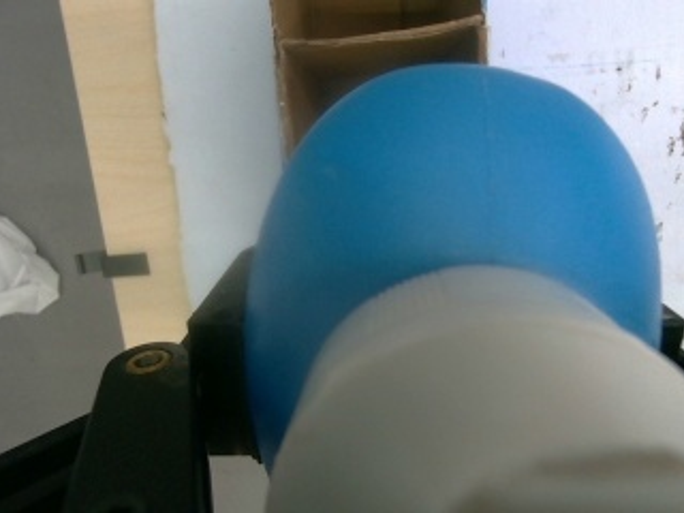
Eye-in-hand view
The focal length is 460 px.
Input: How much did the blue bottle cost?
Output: I can't tell the price of the blue bottle from a photo.
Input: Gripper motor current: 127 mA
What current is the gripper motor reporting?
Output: The gripper motor is reporting a current of 127 mA.
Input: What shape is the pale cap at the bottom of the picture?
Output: Round, like a cylinder
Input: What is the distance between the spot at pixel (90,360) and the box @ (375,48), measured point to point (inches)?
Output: Approximately 49.0 inches
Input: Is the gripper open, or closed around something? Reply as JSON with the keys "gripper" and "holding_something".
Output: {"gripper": "closed around an object", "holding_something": true}
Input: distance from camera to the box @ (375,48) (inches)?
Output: Approximately 9.0 inches
